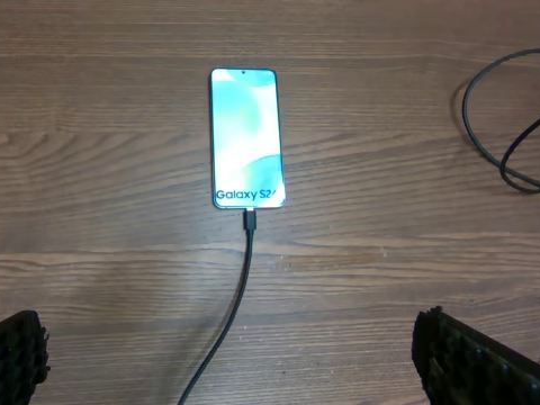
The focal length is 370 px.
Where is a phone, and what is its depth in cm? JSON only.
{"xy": [248, 167], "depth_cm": 38.8}
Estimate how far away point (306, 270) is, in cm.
38.3
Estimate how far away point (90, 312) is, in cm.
34.9
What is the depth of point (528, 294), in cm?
40.6
